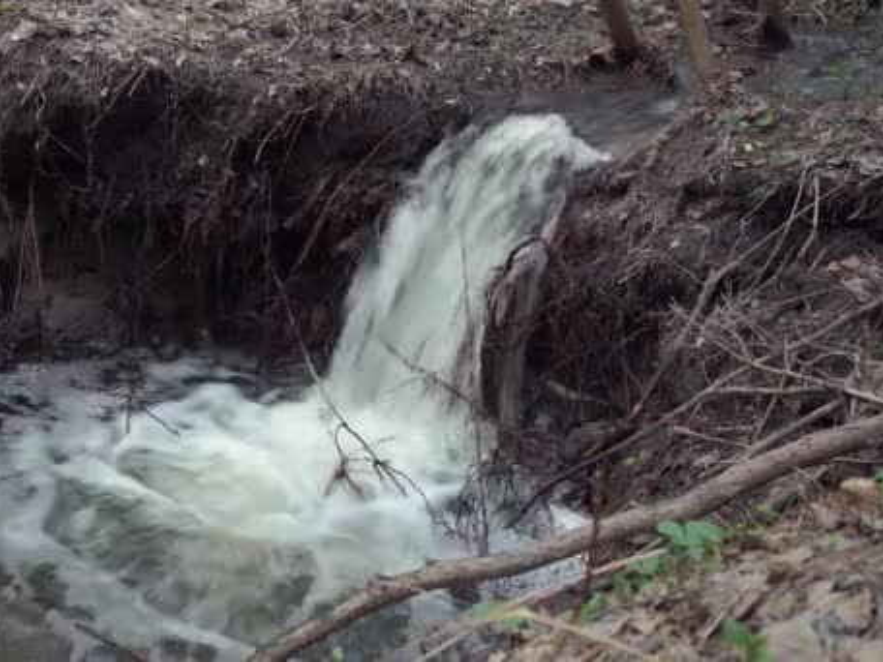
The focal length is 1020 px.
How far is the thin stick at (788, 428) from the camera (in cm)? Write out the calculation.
Edge pixels: (740, 458), (844, 398)
Real size: about 40.0 cm
Apparent size = sqrt((844 - 740)^2 + (458 - 398)^2) = 120 px
Depth = focal length * real size / apparent size = 1020 * 40.0 / 120 = 340.0 cm
